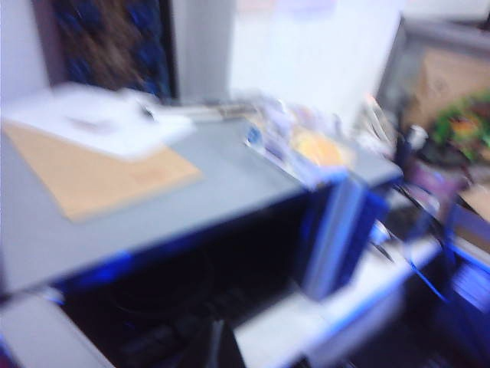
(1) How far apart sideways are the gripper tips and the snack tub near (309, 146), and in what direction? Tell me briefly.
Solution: For the snack tub near (309, 146): 73 millimeters right.
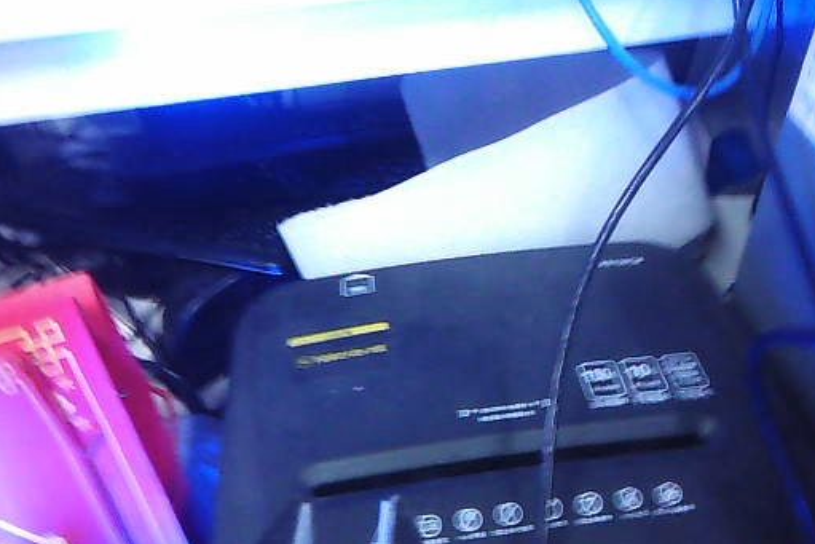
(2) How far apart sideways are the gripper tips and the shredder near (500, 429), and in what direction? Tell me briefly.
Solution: For the shredder near (500, 429): 54 millimeters right.
